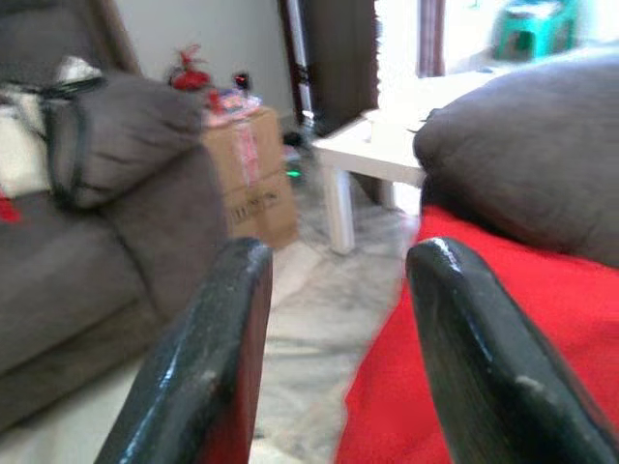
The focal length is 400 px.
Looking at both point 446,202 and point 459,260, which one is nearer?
point 459,260

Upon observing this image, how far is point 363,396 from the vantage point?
0.468 meters

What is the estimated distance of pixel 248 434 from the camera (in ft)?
0.228

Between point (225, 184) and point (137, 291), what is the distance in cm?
34.4

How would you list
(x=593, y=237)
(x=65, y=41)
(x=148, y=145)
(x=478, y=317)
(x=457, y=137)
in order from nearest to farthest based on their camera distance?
(x=478, y=317) → (x=593, y=237) → (x=457, y=137) → (x=148, y=145) → (x=65, y=41)

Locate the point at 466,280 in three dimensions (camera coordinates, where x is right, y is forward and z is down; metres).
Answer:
(0.029, 0.073, 0.009)

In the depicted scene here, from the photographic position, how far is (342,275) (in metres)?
1.055

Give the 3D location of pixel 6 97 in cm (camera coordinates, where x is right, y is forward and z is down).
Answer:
(-53.7, 68.2, -23.8)

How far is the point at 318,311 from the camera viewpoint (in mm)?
960

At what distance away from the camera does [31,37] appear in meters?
0.900

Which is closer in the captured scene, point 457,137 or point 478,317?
point 478,317

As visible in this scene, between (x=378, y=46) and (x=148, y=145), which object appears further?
(x=378, y=46)

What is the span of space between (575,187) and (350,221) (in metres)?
0.707

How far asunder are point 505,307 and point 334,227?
3.280 ft

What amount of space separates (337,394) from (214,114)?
2.330ft

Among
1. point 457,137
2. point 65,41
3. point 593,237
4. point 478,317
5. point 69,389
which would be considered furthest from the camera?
point 65,41

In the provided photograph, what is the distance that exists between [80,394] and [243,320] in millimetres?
1005

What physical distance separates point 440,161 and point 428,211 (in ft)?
0.239

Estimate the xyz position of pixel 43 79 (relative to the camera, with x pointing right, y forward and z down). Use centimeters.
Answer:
(-62.5, 90.1, -35.5)

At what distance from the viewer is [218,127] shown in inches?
37.20

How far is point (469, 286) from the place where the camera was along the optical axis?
71 millimetres

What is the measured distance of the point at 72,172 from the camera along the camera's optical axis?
24.95 inches

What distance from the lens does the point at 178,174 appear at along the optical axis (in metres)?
0.758
